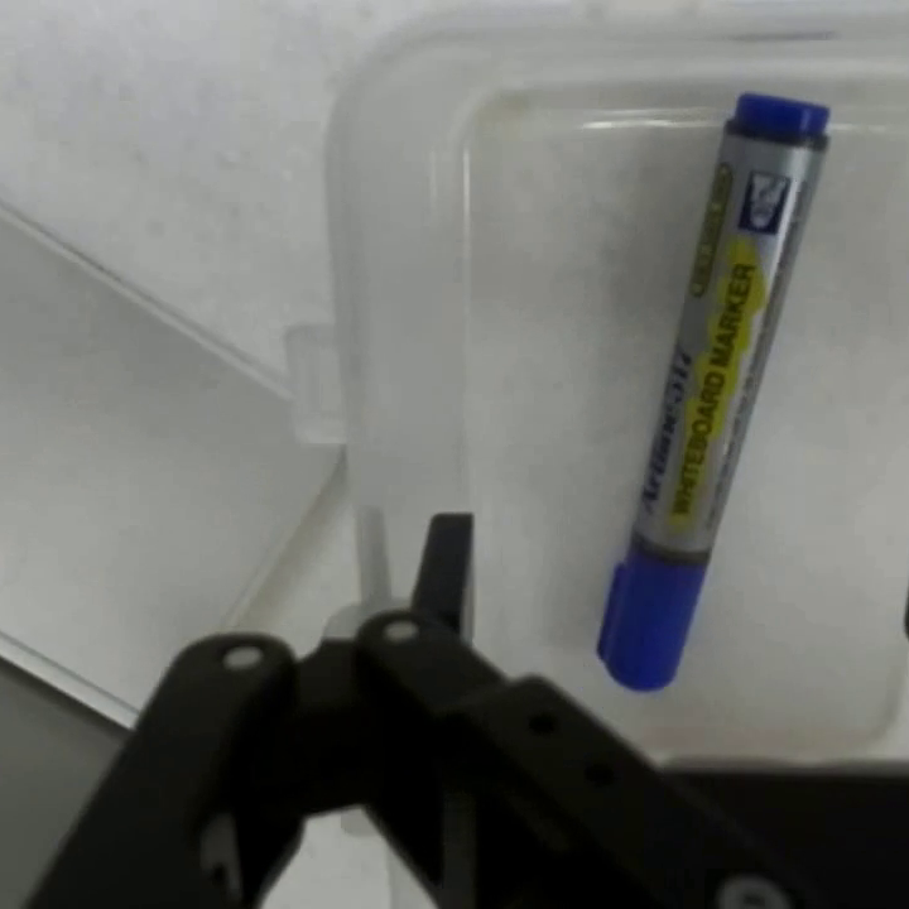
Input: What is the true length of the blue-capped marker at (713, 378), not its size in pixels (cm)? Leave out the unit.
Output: 12.7
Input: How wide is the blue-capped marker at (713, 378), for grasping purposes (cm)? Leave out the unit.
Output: 1.8
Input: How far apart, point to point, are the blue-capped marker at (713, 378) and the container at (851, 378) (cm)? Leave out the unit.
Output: 3.9
